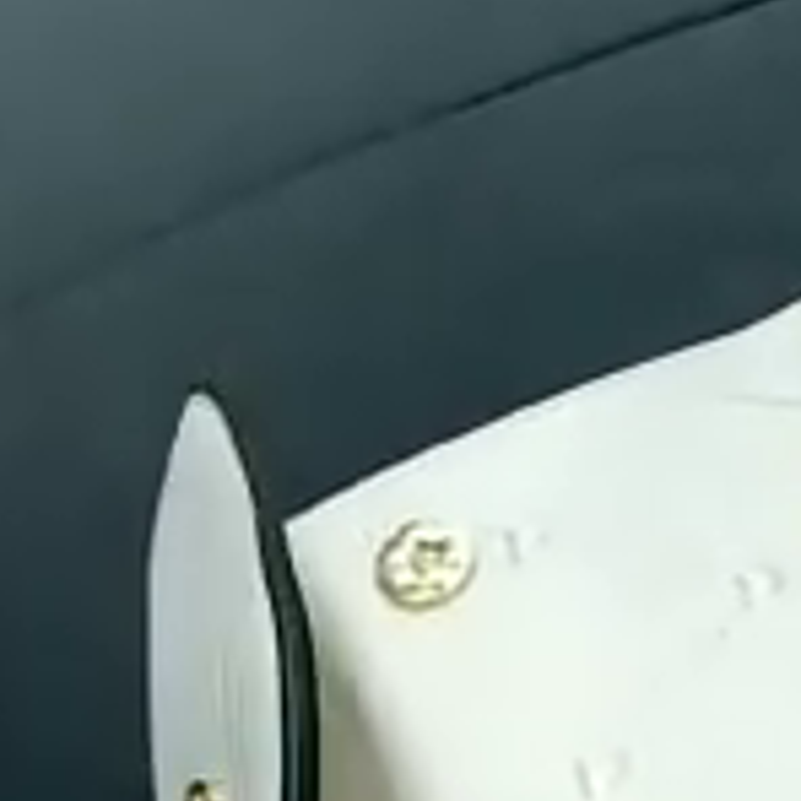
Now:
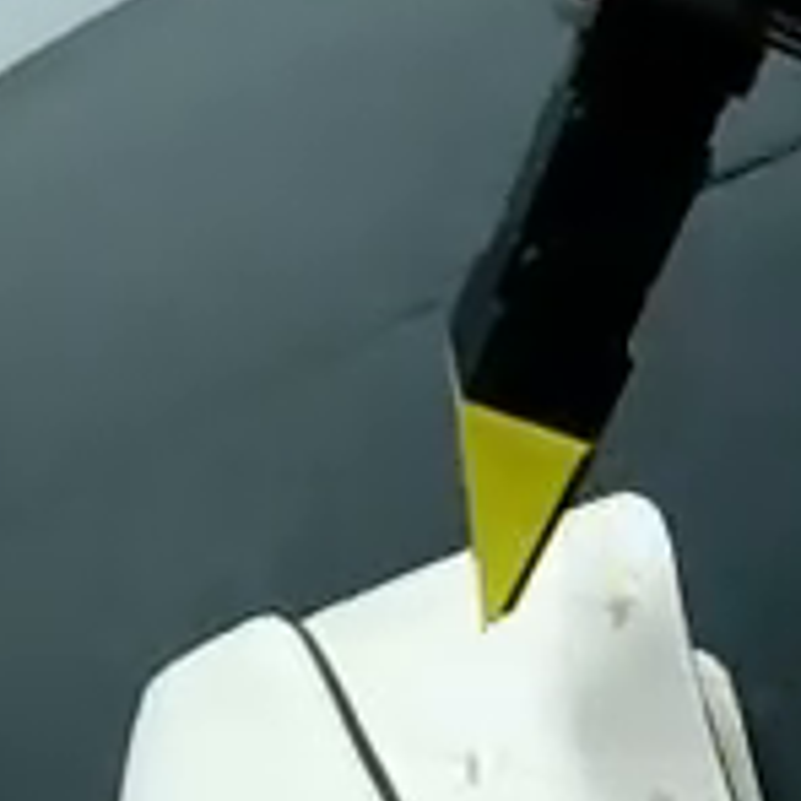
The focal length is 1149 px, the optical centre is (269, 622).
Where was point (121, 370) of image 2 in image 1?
[40, 201]
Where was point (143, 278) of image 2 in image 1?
[47, 109]
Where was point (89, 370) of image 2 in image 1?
out of view
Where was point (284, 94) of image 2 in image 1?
out of view
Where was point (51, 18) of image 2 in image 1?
out of view
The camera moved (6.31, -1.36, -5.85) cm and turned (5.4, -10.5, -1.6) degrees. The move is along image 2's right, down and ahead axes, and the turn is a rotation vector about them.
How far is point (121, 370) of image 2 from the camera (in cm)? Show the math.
Same point in image 1: (40, 201)
Lens distortion: too large to triangulate
Estimated depth ~ 53.0 cm
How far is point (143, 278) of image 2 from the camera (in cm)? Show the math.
Same point in image 1: (47, 109)
Lens distortion: too large to triangulate
Estimated depth ~ 59.6 cm
